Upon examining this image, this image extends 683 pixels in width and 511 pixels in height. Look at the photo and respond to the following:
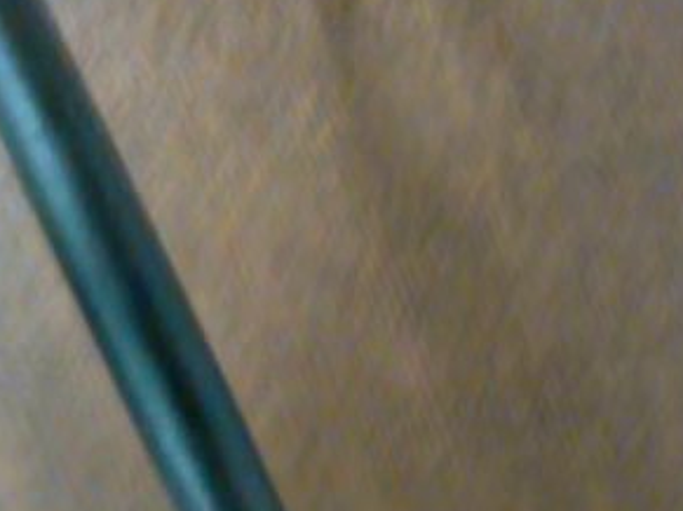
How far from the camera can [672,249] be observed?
0.125 metres

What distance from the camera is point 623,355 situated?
120 mm

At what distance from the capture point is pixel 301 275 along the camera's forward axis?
0.116 metres

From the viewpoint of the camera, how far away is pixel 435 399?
4.51 inches

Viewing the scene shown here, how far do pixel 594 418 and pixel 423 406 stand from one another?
0.027m

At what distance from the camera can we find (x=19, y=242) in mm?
112

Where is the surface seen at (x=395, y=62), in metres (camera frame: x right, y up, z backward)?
(0.009, 0.031, -0.126)

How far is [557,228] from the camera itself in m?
0.123

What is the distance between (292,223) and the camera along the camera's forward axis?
118 millimetres

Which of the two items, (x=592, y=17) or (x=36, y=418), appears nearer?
(x=36, y=418)

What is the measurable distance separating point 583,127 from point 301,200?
4.9 cm

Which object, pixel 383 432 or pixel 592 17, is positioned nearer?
pixel 383 432

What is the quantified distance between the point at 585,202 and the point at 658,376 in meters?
0.030

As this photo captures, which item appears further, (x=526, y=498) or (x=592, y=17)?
(x=592, y=17)

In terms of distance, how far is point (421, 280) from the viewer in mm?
118

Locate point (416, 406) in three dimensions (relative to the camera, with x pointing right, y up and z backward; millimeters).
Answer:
(11, -23, -114)

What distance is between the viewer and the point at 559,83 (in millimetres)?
129

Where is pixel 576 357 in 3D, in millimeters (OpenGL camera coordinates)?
(37, -16, -119)

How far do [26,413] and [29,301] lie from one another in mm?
16

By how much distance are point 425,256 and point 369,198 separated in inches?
0.50
